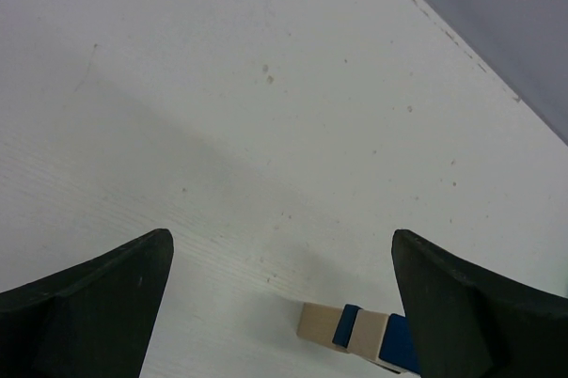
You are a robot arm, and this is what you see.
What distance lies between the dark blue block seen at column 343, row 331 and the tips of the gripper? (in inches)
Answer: 6.1
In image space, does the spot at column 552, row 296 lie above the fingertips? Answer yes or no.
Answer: no
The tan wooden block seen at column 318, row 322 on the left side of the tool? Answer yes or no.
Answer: no
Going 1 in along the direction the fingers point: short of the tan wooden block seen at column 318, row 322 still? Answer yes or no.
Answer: yes
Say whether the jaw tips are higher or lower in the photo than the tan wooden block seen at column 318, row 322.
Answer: higher
